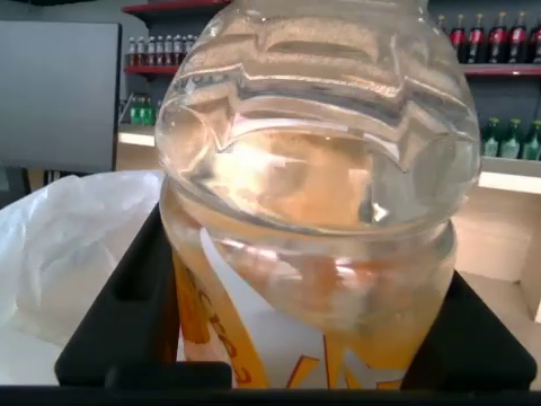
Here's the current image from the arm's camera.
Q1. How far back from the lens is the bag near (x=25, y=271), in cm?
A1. About 29.7 cm.

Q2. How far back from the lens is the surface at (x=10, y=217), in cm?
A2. About 29.0 cm.

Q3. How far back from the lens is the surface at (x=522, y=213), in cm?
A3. About 52.5 cm.

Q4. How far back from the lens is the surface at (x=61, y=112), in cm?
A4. About 66.2 cm.

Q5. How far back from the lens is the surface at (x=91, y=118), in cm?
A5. About 67.1 cm.

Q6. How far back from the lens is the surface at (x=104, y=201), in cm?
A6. About 37.9 cm.

